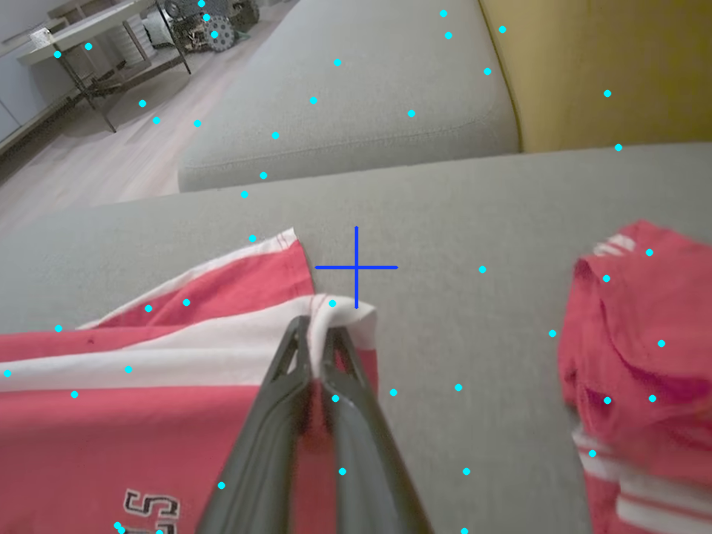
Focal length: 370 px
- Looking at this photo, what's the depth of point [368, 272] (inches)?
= 11.3
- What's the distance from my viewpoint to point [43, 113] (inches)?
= 78.5
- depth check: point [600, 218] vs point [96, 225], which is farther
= point [96, 225]
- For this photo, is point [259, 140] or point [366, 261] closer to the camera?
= point [366, 261]
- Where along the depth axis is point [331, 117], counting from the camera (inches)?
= 22.6
